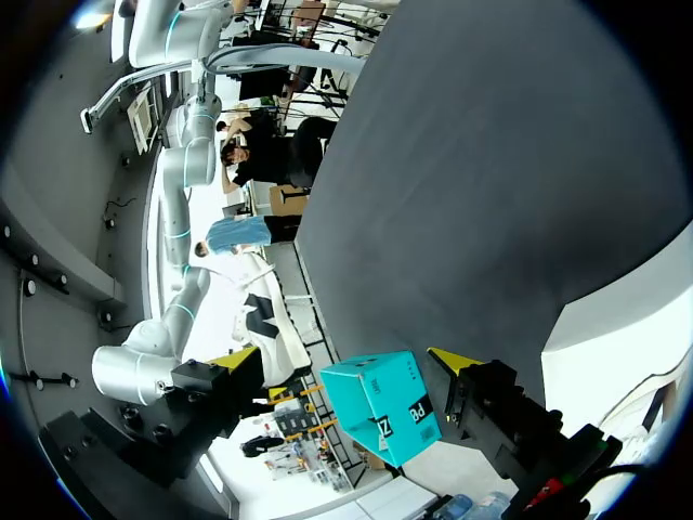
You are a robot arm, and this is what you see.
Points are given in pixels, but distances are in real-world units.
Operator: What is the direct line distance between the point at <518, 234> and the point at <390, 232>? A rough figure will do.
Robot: approx 30 cm
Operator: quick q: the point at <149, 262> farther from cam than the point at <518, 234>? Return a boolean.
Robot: True
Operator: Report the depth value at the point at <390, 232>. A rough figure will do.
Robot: I'd say 52 cm.
